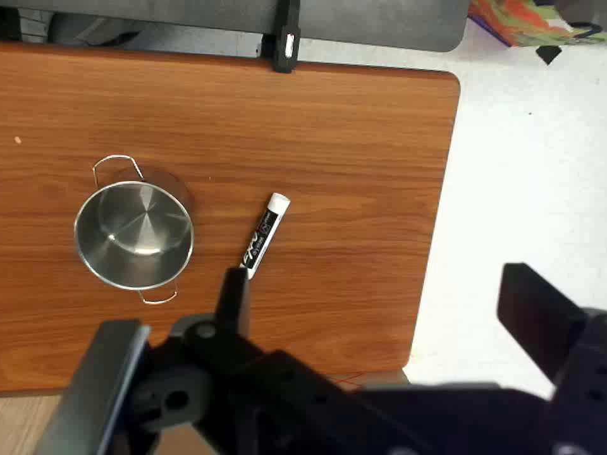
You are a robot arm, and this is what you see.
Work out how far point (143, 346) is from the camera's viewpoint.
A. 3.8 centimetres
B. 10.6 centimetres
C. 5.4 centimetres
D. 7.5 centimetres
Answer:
B
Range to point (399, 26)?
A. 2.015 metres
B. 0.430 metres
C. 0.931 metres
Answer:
B
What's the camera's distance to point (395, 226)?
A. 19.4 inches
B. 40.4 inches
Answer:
A
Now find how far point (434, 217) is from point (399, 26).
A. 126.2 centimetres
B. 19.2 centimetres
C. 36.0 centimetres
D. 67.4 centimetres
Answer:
B
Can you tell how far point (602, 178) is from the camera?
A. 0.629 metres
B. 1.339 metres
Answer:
B
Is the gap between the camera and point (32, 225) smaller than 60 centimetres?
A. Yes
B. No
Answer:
A
